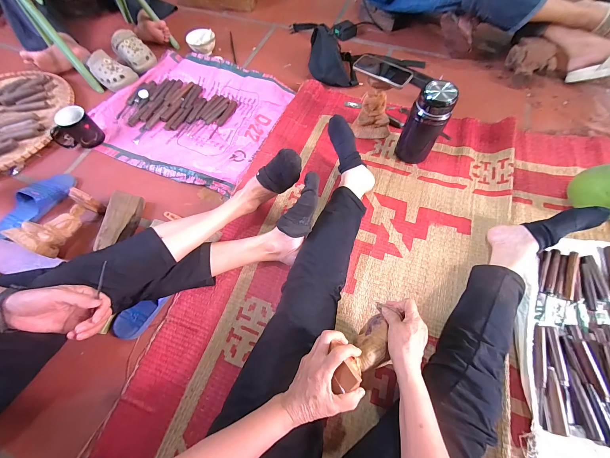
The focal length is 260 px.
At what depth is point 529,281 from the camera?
22.43 inches

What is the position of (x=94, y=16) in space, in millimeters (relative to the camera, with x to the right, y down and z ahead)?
(-971, -982, 1194)

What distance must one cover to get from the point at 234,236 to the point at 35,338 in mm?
401

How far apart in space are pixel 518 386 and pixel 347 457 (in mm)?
367

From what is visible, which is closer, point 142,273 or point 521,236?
point 142,273

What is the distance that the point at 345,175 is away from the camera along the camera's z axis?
0.672 meters

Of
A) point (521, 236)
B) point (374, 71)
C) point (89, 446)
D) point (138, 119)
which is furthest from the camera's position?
point (374, 71)

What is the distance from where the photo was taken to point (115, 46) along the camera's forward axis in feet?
2.986

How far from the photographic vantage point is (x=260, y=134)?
0.813m

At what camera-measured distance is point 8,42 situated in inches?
44.68

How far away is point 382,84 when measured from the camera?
68.6 centimetres

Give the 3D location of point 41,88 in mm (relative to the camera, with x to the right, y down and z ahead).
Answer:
(-931, -495, 916)

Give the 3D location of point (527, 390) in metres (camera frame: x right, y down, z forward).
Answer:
(0.431, 0.313, 0.503)

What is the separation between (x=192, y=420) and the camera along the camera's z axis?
501mm

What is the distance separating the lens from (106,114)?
86.5cm

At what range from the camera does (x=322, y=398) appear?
379mm

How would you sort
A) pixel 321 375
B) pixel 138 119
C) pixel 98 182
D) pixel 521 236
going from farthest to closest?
pixel 138 119 > pixel 98 182 > pixel 521 236 > pixel 321 375

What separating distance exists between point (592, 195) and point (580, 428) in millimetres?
496

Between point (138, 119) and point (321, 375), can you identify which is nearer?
point (321, 375)

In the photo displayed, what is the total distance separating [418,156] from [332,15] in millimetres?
833

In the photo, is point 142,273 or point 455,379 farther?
point 142,273

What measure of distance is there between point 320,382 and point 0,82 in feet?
4.758

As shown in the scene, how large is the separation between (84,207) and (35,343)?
36.4cm
